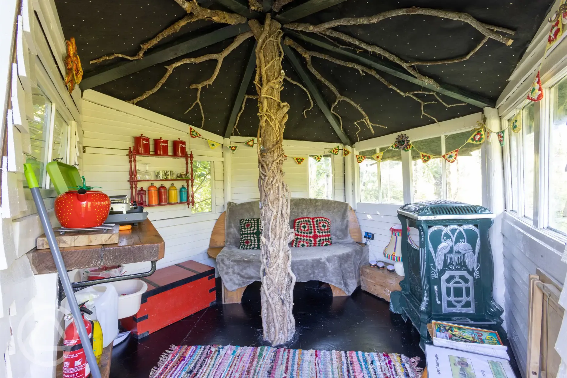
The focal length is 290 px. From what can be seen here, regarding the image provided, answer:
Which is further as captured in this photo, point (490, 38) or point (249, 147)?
point (249, 147)

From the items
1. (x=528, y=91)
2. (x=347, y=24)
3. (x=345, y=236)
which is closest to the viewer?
(x=528, y=91)

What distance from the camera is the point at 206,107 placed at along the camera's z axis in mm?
3740

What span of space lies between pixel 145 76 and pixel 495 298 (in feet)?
12.6

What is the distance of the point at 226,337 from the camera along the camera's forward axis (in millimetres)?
2719

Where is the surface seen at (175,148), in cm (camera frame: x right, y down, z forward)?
(-134, -51, 359)

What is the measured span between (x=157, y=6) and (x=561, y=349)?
2.70 m

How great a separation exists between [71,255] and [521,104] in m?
2.85

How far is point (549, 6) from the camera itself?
5.38ft

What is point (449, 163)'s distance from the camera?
350 cm

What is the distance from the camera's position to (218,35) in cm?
256

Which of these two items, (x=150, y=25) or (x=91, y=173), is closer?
(x=150, y=25)

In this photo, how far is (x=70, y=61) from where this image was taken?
64.6 inches

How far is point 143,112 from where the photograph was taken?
330cm

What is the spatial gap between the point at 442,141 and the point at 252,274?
2.81 meters

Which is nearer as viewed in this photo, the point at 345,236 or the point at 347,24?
the point at 347,24

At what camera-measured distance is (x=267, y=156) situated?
2.66m

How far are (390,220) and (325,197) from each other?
4.12 feet

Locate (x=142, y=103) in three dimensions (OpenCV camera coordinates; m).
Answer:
(-1.59, -0.96, 3.25)

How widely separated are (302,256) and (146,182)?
2053 millimetres

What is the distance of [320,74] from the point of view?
341 cm

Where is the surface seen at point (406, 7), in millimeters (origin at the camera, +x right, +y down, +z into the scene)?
(885, -1314, 2094)

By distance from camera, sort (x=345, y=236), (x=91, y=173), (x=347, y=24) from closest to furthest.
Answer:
(x=347, y=24), (x=91, y=173), (x=345, y=236)
